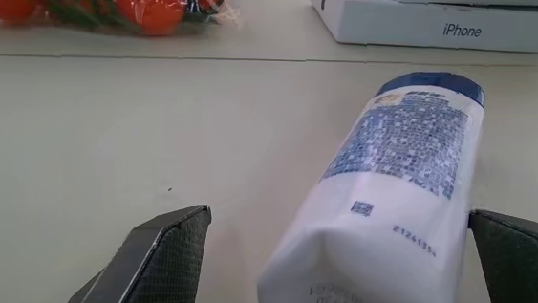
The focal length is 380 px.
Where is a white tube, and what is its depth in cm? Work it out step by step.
Location: (392, 219)
Edges: (318, 182), (464, 248)
Span in the image = sqrt((464 - 318)^2 + (248 - 182)^2) = 160 px
True span: about 3.6 cm
Distance = focal length * true span / span in the image = 380 * 3.6 / 160 = 8.6 cm
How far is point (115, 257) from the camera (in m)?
0.067
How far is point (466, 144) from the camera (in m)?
0.116
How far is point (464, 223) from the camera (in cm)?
9.0
